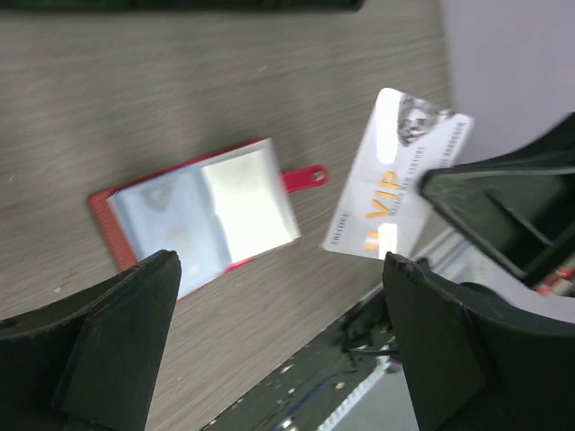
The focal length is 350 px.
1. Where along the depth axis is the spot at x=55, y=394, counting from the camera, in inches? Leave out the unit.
2.7
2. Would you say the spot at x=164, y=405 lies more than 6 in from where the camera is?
Yes
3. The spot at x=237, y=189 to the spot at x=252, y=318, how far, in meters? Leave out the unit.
0.129
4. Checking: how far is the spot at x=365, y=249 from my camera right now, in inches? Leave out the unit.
7.5
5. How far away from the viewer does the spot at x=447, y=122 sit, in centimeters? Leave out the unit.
17.2
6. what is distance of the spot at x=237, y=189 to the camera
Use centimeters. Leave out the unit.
30.2
